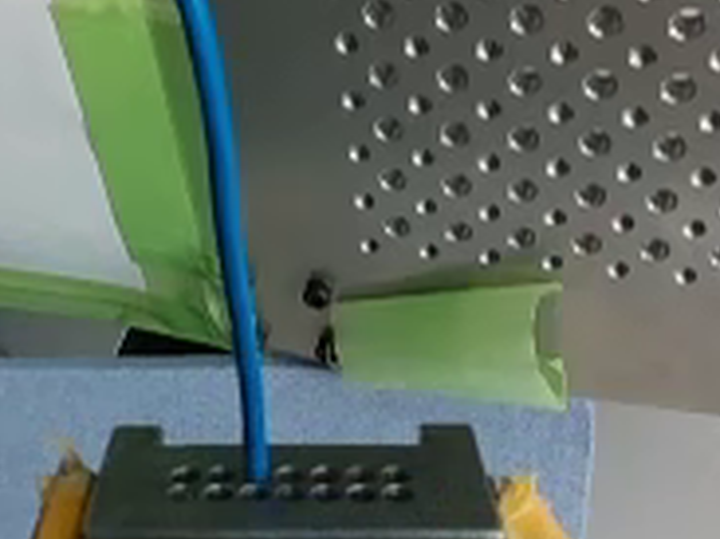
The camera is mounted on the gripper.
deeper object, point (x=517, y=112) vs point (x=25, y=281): point (x=25, y=281)
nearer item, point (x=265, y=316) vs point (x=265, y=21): point (x=265, y=21)
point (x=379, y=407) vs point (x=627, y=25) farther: point (x=379, y=407)
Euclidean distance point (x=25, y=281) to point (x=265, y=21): 0.182 m
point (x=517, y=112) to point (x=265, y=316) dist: 0.139 m
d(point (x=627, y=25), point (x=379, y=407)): 0.196 m
